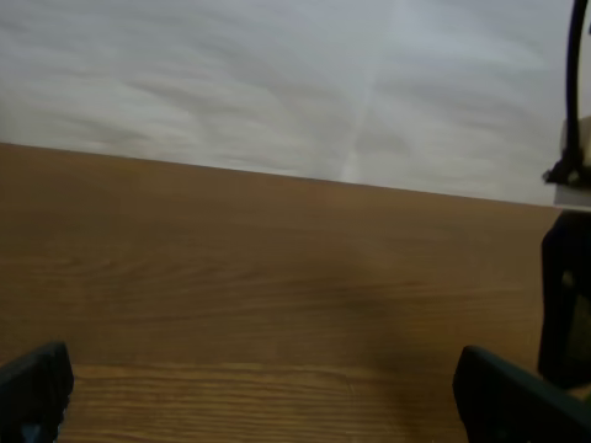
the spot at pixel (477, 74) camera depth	0.636 metres
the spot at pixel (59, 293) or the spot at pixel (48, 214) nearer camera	The spot at pixel (59, 293)
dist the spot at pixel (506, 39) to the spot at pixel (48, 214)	0.670 metres
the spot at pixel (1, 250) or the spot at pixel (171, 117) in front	The spot at pixel (1, 250)
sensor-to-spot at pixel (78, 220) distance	0.423 metres
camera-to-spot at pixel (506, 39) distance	0.617 metres
